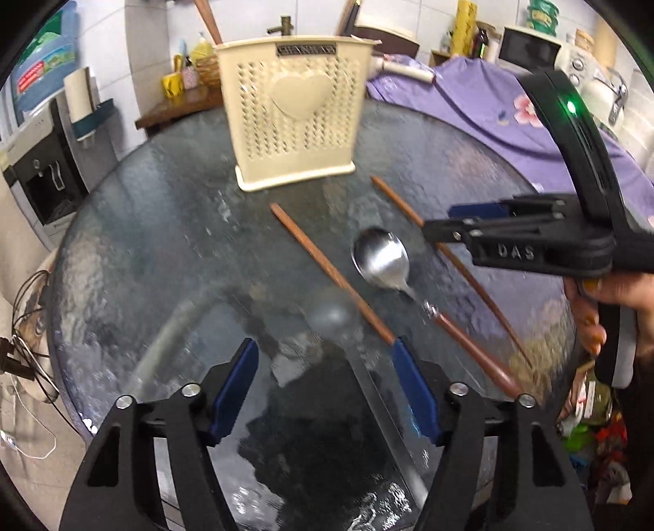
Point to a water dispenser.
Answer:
(45,155)

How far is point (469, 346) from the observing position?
14.8cm

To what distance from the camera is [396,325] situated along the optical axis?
0.540 feet

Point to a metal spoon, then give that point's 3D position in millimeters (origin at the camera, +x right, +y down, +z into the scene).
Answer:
[382, 262], at (40, -9, 175)

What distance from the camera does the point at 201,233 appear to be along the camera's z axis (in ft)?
0.694

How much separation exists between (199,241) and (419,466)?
0.797ft

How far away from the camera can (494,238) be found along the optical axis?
104 millimetres

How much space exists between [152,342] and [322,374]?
12.6 cm

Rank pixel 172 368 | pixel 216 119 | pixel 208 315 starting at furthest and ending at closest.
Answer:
pixel 216 119, pixel 208 315, pixel 172 368

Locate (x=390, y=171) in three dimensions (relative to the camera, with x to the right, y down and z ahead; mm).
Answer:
(80, -128, 286)

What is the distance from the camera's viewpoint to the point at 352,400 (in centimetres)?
13.5

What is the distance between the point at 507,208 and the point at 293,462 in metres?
0.230

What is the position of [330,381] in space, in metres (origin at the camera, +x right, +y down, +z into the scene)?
(0.003, 0.064, 0.141)

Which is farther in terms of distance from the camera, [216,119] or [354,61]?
[216,119]

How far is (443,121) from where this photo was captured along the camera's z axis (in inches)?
18.43

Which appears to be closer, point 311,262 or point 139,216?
point 311,262

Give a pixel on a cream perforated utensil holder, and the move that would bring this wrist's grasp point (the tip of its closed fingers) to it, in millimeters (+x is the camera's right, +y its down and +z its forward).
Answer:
(292, 108), offset (-30, -184, 59)

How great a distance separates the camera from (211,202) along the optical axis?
0.786ft

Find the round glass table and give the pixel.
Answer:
(164, 253)

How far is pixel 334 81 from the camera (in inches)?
7.00

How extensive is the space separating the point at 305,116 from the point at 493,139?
27.65 inches
